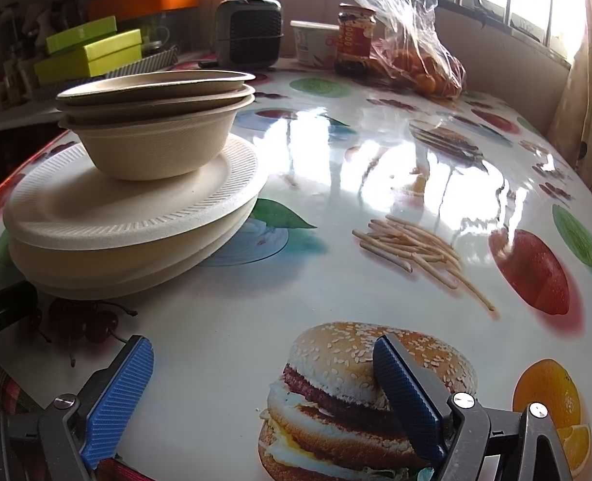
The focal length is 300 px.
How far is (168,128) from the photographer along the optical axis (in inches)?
5.07

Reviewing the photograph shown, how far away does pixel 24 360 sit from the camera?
0.305 ft

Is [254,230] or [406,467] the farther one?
[254,230]

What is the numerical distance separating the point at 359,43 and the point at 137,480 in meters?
0.574

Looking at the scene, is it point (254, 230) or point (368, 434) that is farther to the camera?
point (254, 230)

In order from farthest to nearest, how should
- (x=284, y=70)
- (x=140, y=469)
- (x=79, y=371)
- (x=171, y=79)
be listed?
(x=284, y=70)
(x=171, y=79)
(x=79, y=371)
(x=140, y=469)

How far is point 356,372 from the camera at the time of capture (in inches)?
4.43

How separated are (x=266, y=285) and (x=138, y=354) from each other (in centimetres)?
6.8

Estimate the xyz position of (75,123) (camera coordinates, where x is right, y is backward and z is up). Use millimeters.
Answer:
(-111, -115, 63)

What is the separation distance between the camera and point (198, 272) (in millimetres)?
143

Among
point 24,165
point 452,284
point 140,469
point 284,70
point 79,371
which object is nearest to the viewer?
point 140,469

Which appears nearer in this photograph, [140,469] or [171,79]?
[140,469]

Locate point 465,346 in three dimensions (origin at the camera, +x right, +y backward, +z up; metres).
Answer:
(0.084, -0.122, -0.050)

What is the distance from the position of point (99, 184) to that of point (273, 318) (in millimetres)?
140

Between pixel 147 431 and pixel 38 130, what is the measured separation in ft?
3.350

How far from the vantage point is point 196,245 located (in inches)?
5.00

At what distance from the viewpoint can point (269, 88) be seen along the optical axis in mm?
368

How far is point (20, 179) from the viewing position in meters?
0.208

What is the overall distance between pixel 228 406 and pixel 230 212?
8.5 cm

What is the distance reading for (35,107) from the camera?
43.7 cm

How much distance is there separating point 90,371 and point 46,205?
4.17 inches

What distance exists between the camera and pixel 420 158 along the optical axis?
0.830 ft

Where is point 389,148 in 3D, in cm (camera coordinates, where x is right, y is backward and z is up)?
(8.7, -25.8, 8.5)
